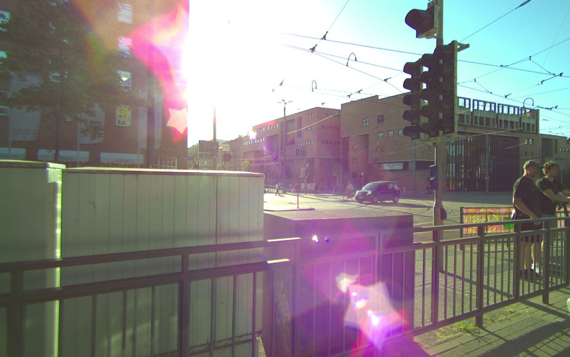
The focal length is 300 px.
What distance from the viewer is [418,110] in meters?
5.05

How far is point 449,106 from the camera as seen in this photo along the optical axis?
448 cm

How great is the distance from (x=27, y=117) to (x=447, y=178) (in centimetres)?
6857

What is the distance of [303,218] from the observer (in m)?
12.8

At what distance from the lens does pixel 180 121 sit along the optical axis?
2752cm

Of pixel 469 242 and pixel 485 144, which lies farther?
pixel 485 144

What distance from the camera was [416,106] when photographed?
517cm

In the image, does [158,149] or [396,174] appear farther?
[396,174]

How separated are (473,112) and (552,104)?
60961 mm

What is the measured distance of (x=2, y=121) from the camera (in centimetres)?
2174

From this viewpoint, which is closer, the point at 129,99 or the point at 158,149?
the point at 129,99

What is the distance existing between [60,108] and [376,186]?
74.5ft

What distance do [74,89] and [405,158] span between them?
202 ft

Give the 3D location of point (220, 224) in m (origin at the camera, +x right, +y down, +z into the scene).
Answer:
(-2.37, 1.62, 11.23)

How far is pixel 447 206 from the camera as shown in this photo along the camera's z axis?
1969cm

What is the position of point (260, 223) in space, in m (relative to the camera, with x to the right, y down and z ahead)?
(-0.90, 1.61, 11.37)

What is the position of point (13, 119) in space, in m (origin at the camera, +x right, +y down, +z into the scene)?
(-16.34, -3.42, 18.44)

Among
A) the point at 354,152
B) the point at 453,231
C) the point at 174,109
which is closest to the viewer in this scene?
the point at 453,231

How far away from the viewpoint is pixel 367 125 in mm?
70921

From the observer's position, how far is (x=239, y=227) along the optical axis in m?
10.2

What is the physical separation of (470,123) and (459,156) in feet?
33.5

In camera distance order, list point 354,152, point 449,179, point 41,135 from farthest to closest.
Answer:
1. point 354,152
2. point 449,179
3. point 41,135

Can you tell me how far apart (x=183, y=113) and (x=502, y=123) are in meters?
77.4
